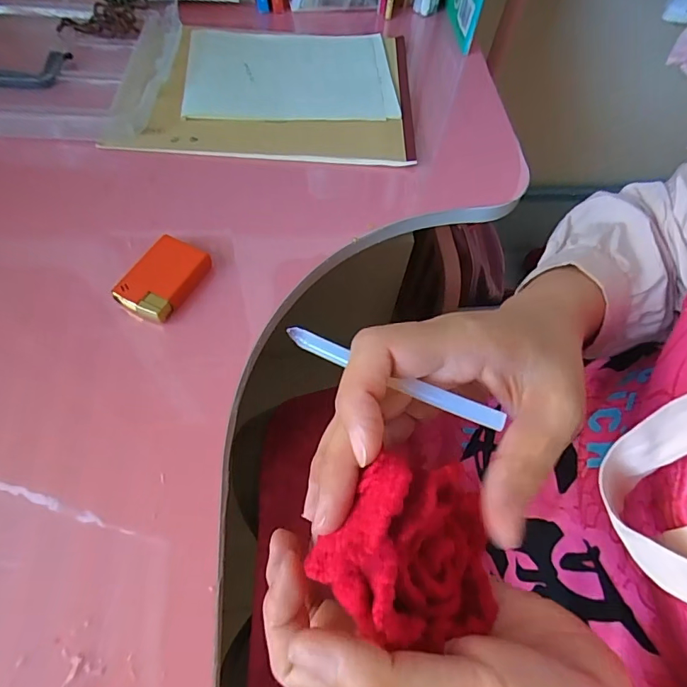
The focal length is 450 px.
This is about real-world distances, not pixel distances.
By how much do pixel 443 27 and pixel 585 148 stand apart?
687 mm

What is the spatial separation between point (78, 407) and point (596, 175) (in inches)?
53.57

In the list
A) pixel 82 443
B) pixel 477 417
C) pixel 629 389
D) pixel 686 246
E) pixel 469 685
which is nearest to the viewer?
pixel 469 685

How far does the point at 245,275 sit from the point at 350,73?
1.435 ft

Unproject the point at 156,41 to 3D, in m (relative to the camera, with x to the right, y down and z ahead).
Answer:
(-0.178, -0.287, 0.430)

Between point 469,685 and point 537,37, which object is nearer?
point 469,685

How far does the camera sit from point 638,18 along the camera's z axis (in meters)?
0.821

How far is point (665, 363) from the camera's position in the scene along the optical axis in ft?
0.755

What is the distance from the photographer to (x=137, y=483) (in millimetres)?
1219

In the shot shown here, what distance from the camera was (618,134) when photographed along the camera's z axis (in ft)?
3.386

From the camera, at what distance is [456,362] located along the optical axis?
0.566 ft

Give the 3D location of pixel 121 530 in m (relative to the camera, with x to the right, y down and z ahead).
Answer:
(-0.623, 0.525, 1.268)

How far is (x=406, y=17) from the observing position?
49.2 centimetres

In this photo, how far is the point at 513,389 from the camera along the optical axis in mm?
185

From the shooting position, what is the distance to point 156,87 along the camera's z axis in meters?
0.392

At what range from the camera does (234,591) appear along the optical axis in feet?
2.754

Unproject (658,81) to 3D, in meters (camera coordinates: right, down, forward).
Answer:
(0.673, -0.559, 0.966)

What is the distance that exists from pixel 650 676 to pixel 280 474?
349mm

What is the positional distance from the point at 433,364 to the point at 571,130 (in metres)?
1.024

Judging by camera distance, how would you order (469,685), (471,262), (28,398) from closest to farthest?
(469,685)
(471,262)
(28,398)

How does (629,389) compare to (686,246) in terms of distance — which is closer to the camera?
(686,246)

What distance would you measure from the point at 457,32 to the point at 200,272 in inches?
15.71

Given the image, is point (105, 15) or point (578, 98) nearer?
point (105, 15)
